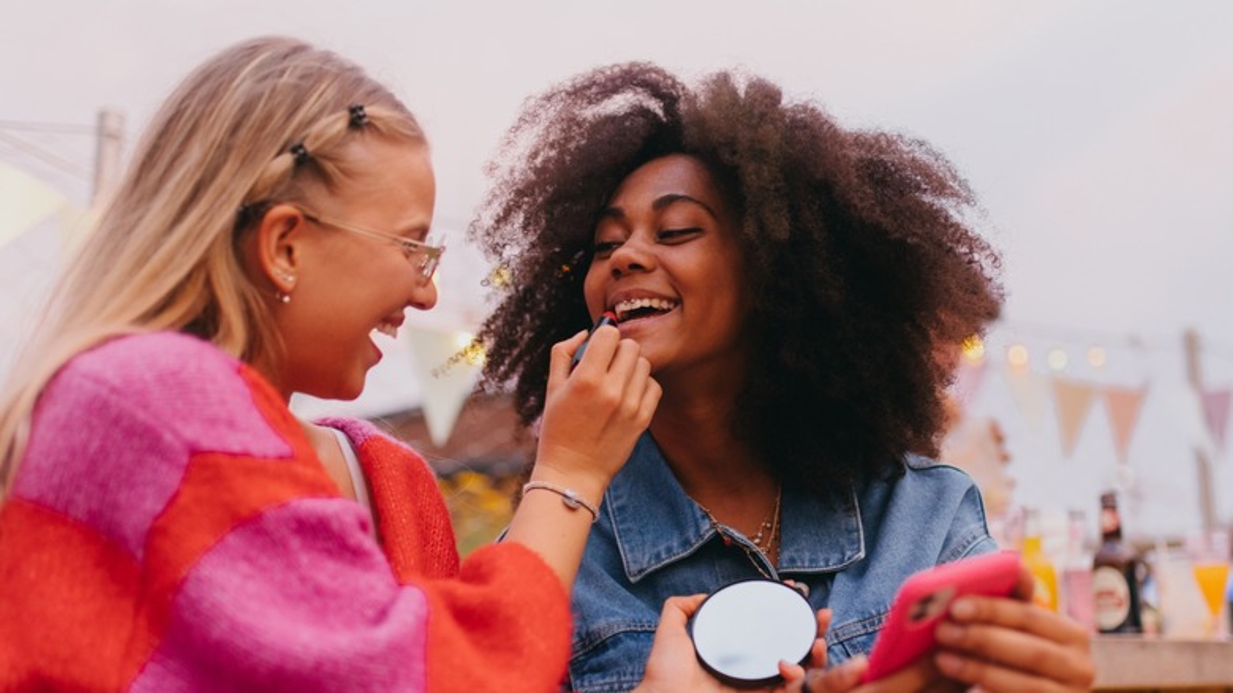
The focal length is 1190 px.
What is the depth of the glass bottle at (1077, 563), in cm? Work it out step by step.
Endpoints: (1076, 510), (1081, 625)
True size ≈ 33.9 cm
Size in the image = √((1081 − 1076)² + (625 − 510)²) = 115 px
Depth = focal length × true size / size in the image = 1190 × 33.9 / 115 = 350.8 cm
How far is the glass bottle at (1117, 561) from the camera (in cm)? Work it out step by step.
Endpoints: (1113, 491), (1118, 633)
True size ≈ 39.9 cm
Size in the image = √((1118 − 1113)² + (633 − 491)²) = 142 px
Depth = focal length × true size / size in the image = 1190 × 39.9 / 142 = 334.4 cm
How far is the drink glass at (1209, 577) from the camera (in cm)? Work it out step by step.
Endpoints: (1216, 531), (1216, 637)
True size ≈ 32.4 cm
Size in the image = 637 − 531 = 106 px
Depth = focal length × true size / size in the image = 1190 × 32.4 / 106 = 363.7 cm
